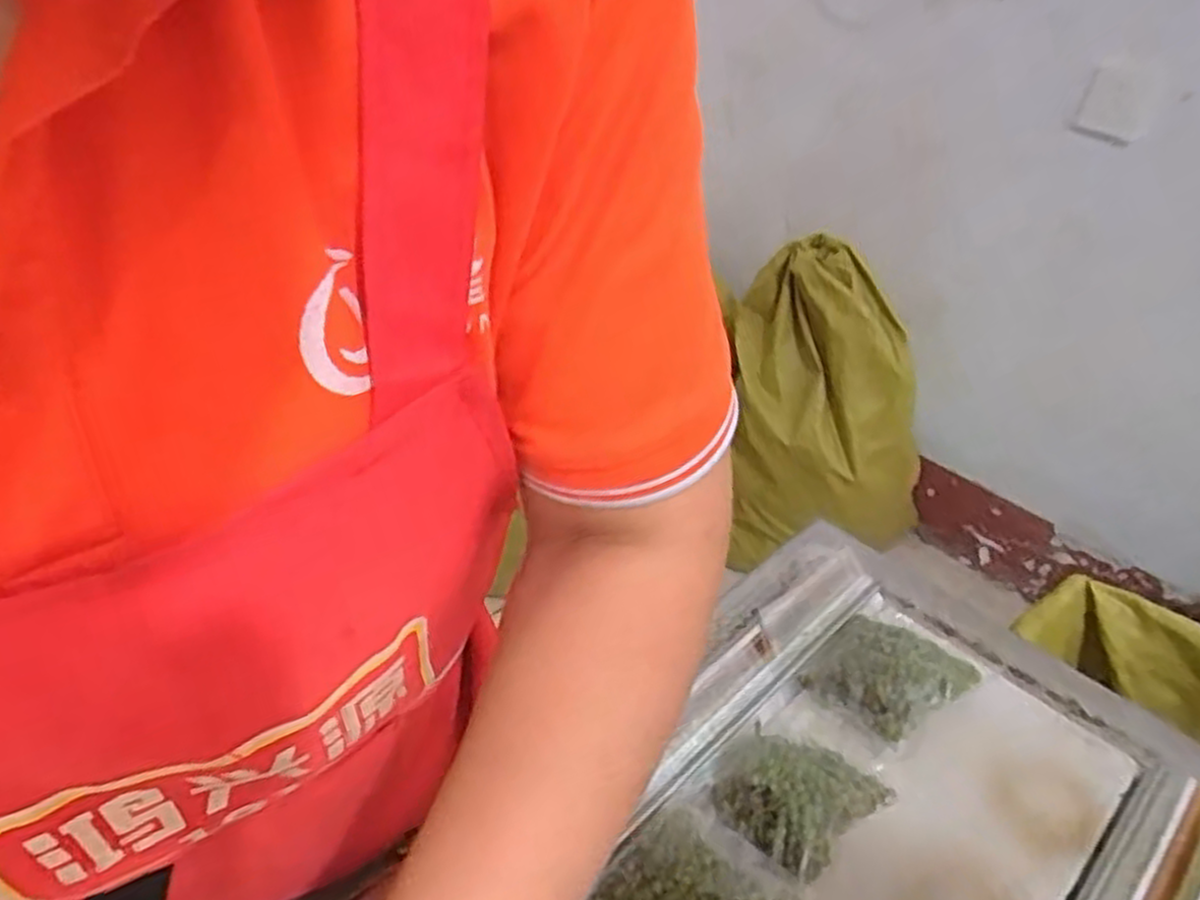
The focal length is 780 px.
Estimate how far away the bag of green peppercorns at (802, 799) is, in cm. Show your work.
Edge pixels: (733, 745), (842, 834)
True size ≈ 7.4 cm
Size in pixels = √((842 - 733)² + (834 - 745)²) = 141 px
Distance from the camera = focal length · true size / size in pixels = 780 · 7.4 / 141 = 40.9 cm
